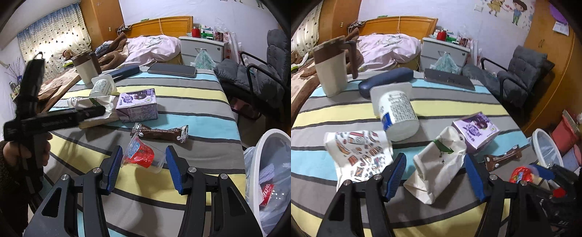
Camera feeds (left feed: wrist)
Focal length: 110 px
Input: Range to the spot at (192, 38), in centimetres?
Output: About 65.2 cm
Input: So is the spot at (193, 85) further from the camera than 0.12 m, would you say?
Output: Yes
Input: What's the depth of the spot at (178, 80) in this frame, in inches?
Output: About 11.4 in
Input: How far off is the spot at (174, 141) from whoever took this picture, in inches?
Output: About 6.2 in
